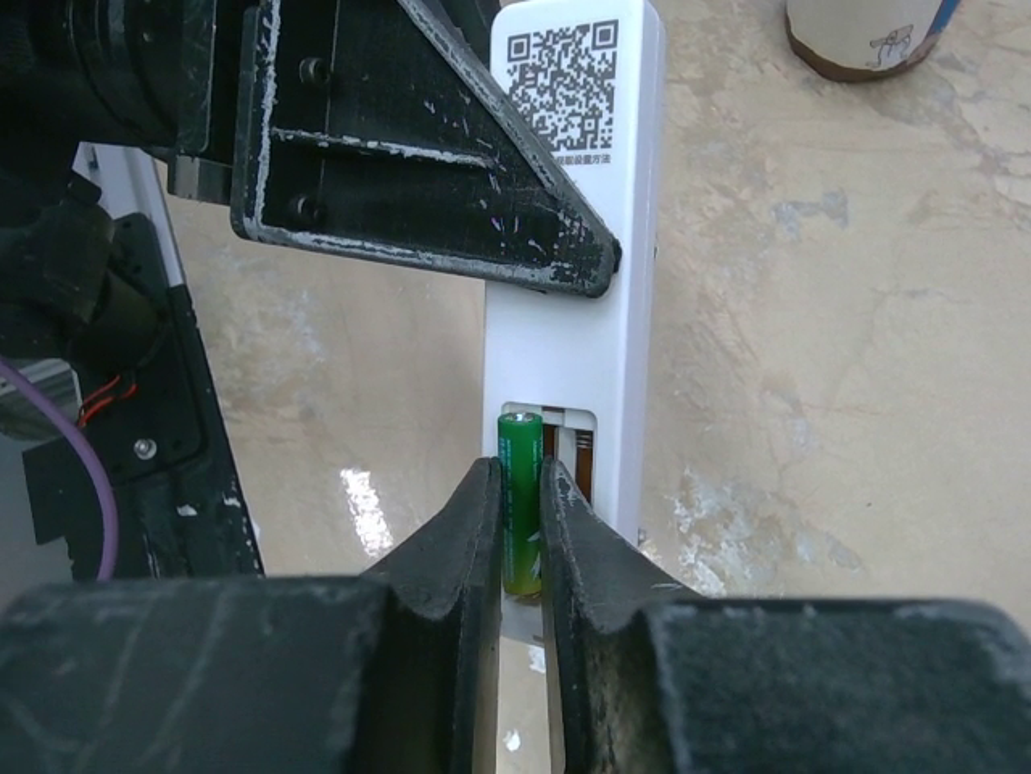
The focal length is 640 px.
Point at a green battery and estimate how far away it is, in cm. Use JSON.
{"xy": [521, 431], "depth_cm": 13.8}
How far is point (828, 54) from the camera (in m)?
0.47
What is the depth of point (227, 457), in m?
0.41
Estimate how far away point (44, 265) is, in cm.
31.6
